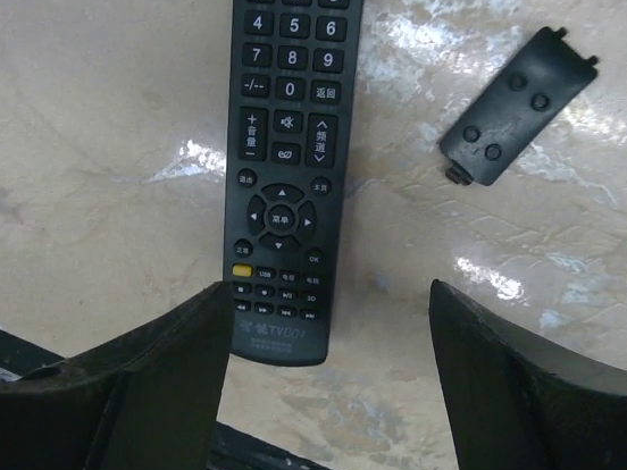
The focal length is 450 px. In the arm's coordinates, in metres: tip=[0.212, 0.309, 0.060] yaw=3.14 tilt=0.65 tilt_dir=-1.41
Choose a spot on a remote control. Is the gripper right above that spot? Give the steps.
Remote control: pixel (297, 6)
Going straight down, the gripper lands at: (342, 262)
Gap right in the picture: about -0.015 m
Gap up in the picture: about 0.095 m
Picture right, in the arm's axes = (cos(yaw), sin(yaw)) = (cos(3.14), sin(3.14)) = (-1.000, 0.002)
Picture up, in the arm's axes = (-sin(yaw), cos(yaw)) = (-0.002, -1.000)
Move = gap right * picture right + gap up * picture up = -0.015 * (-1.000, 0.002) + 0.095 * (-0.002, -1.000) = (0.015, -0.095) m
New position = tip + move = (0.212, 0.309) + (0.015, -0.095) = (0.227, 0.214) m
Length of the move = sqrt(0.015^2 + (-0.095)^2) = 0.096 m
Lined up (within 0.02 m)? 0.096 >= 0.02, so no
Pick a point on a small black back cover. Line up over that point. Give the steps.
Small black back cover: pixel (546, 74)
Going straight down, the gripper lands at: (342, 262)
Gap right in the picture: about 0.076 m
Gap up in the picture: about 0.073 m
Picture right, in the arm's axes = (cos(yaw), sin(yaw)) = (cos(3.14), sin(3.14)) = (-1.000, 0.002)
Picture up, in the arm's axes = (-sin(yaw), cos(yaw)) = (-0.002, -1.000)
Move = gap right * picture right + gap up * picture up = 0.076 * (-1.000, 0.002) + 0.073 * (-0.002, -1.000) = (-0.076, -0.073) m
New position = tip + move = (0.212, 0.309) + (-0.076, -0.073) = (0.136, 0.236) m
Length of the move = sqrt((-0.076)^2 + (-0.073)^2) = 0.105 m
Lined up to begin with (within 0.02 m)? 0.105 >= 0.02, so no
